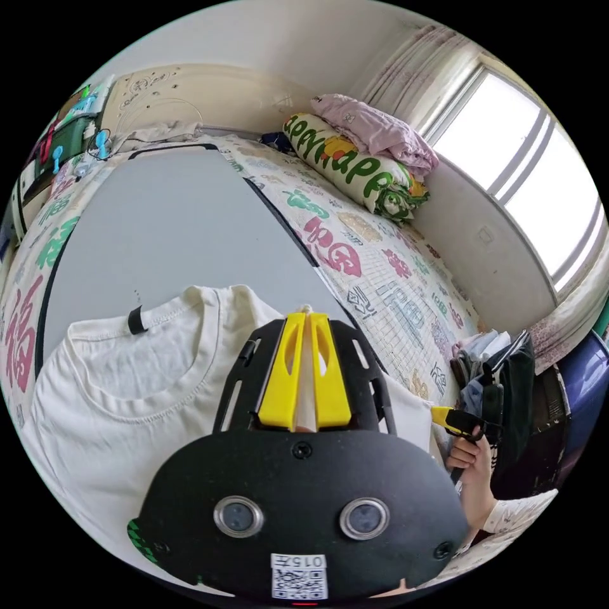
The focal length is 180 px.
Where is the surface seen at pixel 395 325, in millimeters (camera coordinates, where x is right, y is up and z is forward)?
(207, -36, 381)

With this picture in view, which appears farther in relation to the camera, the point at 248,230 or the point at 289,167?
the point at 289,167

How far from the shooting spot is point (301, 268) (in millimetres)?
330

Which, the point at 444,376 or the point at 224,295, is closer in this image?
the point at 224,295

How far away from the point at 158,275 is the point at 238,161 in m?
0.723

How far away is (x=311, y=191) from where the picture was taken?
0.665 metres

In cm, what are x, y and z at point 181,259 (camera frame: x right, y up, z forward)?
(-20.0, 8.2, 23.8)

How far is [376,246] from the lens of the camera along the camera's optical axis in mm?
596

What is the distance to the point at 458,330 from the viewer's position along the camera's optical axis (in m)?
0.581

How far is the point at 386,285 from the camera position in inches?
18.22

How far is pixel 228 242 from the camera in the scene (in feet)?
0.966

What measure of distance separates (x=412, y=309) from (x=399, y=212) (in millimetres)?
831

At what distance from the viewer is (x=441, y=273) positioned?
87.2cm

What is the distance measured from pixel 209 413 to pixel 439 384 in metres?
0.480

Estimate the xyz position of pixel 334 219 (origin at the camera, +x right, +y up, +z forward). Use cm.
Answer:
(9.9, 31.3, 56.7)

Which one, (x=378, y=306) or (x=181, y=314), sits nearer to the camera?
(x=181, y=314)

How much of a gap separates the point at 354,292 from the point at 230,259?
256 millimetres

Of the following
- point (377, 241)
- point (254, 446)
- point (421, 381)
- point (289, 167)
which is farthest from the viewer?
point (289, 167)

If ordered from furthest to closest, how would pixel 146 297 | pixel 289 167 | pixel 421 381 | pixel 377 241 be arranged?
pixel 289 167 → pixel 377 241 → pixel 421 381 → pixel 146 297

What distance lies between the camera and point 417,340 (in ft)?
1.289

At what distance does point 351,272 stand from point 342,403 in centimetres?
38.5

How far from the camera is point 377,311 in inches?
14.87

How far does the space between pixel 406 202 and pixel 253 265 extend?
3.623 feet
